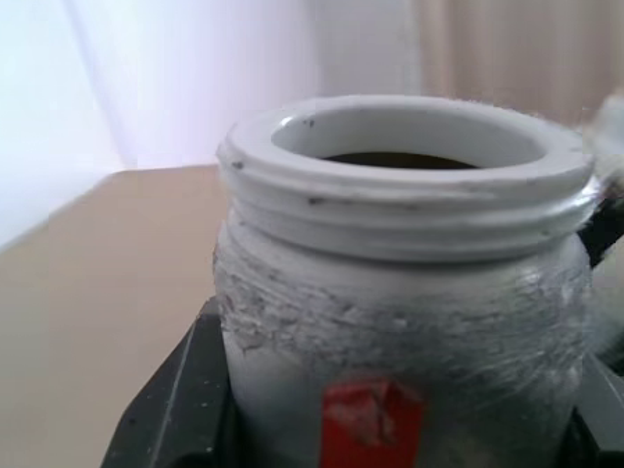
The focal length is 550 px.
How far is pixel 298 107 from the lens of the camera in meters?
0.067

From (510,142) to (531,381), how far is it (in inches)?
1.08

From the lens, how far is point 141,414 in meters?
0.061

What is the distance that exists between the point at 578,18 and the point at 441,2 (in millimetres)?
243

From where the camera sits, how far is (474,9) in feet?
3.321

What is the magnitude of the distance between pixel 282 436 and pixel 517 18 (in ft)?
3.511

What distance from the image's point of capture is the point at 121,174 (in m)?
0.874

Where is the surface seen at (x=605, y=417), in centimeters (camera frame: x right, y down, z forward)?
(3.4, 2.1, 6.1)

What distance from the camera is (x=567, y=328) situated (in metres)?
0.058

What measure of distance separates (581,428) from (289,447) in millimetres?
33

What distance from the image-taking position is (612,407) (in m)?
0.063

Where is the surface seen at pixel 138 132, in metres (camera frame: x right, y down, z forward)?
(-0.287, -0.167, 0.919)

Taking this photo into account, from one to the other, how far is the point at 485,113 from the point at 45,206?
30.15 inches

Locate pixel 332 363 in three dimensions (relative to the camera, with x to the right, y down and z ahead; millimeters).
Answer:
(2, 13, 55)

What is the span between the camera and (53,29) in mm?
773

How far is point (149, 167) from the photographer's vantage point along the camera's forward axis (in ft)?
3.083

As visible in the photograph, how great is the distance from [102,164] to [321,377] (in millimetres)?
856

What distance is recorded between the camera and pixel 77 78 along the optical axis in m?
0.805
